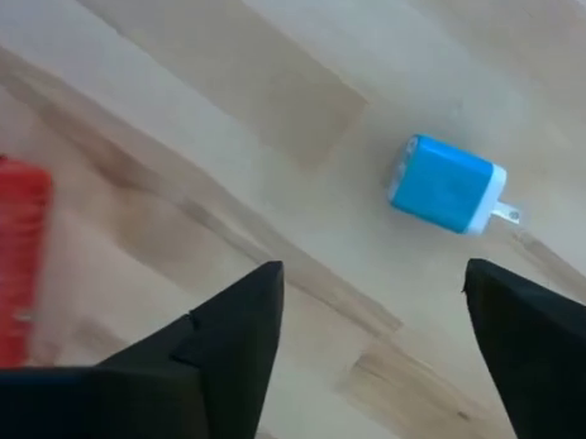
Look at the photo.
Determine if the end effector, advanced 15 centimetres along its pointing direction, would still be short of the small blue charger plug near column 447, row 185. No.
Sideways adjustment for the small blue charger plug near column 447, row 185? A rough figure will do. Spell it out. Three centimetres to the right.
